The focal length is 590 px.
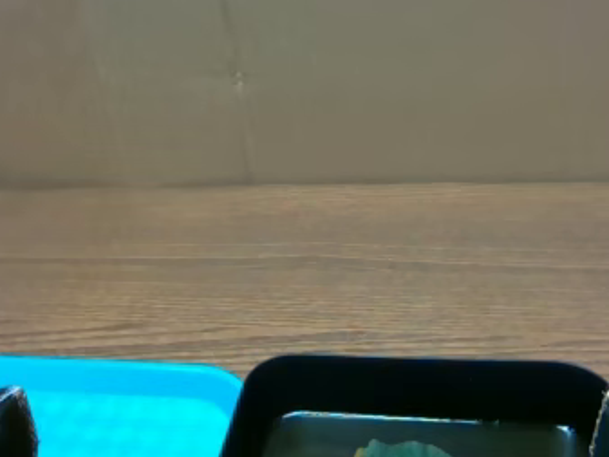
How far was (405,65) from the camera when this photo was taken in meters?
0.573

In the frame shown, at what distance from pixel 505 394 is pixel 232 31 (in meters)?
0.431

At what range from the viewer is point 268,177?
659mm

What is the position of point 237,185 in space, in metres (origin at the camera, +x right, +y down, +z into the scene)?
(-0.076, -0.050, 0.666)

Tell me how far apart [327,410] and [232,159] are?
1.233ft

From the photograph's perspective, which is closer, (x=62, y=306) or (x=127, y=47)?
(x=62, y=306)

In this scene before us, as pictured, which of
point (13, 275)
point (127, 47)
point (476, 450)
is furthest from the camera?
point (127, 47)

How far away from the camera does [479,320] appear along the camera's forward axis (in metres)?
0.413

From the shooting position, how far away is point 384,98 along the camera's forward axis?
594 mm

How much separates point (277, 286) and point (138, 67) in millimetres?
302

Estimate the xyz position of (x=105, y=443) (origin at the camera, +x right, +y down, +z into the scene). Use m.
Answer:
(-0.114, 0.123, 0.342)

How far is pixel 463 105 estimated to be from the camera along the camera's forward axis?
22.99 inches

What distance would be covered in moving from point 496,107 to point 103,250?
1.334 feet

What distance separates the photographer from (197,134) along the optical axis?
646 millimetres

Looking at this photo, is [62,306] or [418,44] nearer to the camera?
[62,306]

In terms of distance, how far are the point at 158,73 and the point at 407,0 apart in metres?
0.267

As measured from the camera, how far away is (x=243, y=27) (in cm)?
57.9

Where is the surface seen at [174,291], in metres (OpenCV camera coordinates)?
(-0.106, 0.051, 0.481)

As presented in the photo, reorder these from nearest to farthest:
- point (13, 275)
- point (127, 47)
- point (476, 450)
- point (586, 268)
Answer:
point (476, 450) → point (586, 268) → point (13, 275) → point (127, 47)

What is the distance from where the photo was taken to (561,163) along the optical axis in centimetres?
59.6

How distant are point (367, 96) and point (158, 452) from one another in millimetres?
398

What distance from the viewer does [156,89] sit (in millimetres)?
626

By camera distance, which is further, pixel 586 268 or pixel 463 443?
pixel 586 268
